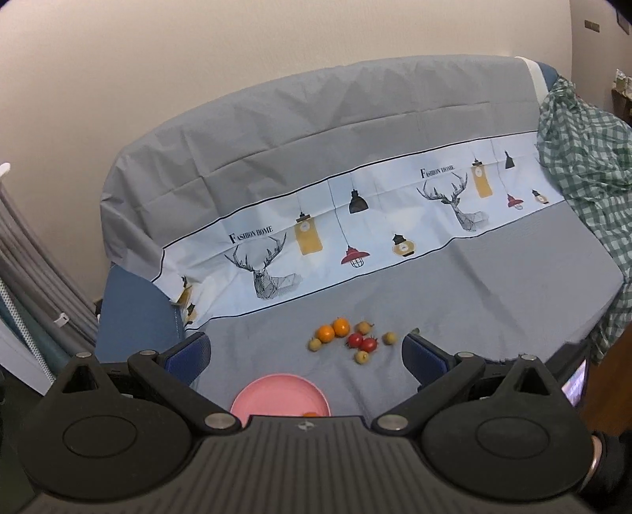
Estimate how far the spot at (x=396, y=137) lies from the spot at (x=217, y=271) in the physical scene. 0.645 m
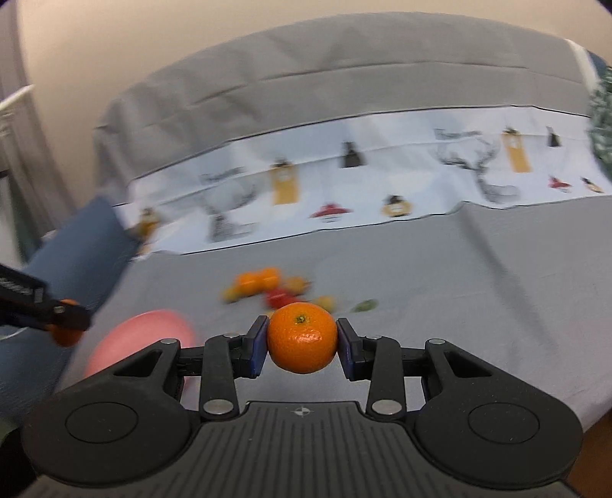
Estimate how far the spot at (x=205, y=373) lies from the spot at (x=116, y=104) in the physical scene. 0.840 m
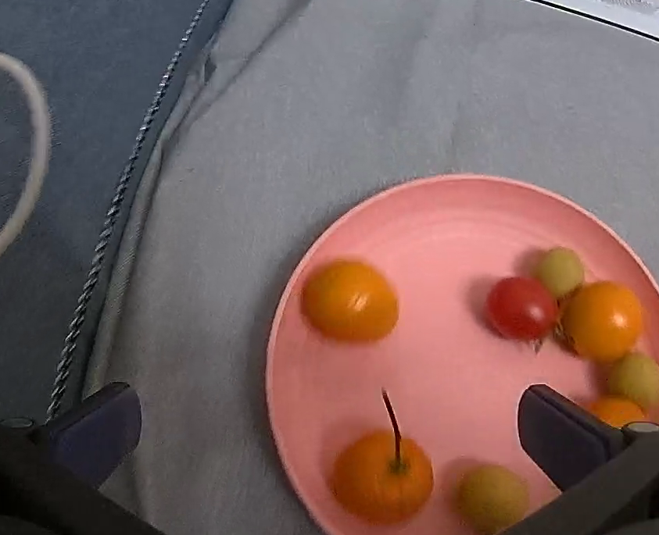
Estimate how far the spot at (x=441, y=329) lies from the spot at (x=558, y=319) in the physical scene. 0.056 m
